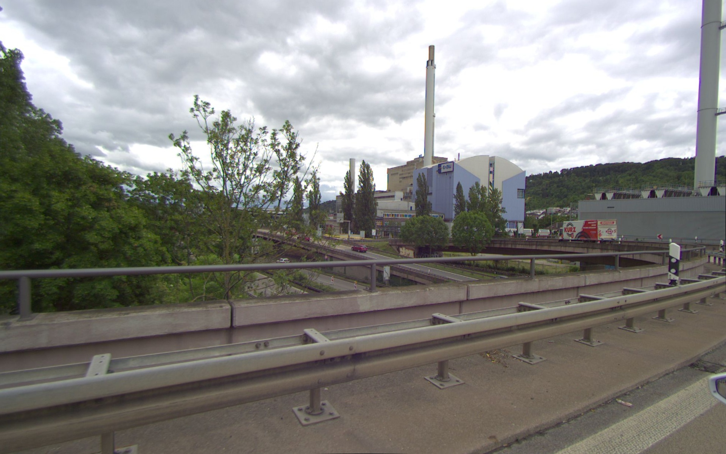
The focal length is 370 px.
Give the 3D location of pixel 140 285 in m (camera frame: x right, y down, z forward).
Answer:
(-12.99, 3.08, 21.41)

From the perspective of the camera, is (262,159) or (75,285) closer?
(262,159)

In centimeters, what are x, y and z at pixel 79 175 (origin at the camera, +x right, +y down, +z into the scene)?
(-1302, -238, 1691)

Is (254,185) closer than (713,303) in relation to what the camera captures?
No

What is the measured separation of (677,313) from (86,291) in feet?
68.2

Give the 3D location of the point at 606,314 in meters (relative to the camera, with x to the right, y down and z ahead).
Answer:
(2.91, 0.99, 4.51)

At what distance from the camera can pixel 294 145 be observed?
10.9 meters

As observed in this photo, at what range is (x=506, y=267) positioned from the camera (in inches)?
3079

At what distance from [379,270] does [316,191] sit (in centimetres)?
4946

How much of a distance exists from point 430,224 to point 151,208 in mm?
47001

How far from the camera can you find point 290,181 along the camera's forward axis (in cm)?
1096

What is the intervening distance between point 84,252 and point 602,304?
20118 millimetres

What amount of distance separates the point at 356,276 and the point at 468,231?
21.7 metres

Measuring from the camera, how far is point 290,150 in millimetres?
10440

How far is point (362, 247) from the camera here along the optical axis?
77.4 m

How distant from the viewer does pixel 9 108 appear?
53.8 ft

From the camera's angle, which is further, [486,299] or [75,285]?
[75,285]

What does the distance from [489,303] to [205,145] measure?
873cm

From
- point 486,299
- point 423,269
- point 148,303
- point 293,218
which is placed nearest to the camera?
point 486,299

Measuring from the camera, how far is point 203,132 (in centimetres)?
992

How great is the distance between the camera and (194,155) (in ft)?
32.1

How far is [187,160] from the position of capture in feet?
33.7

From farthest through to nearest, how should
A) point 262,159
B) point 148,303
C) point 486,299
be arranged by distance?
point 148,303, point 262,159, point 486,299
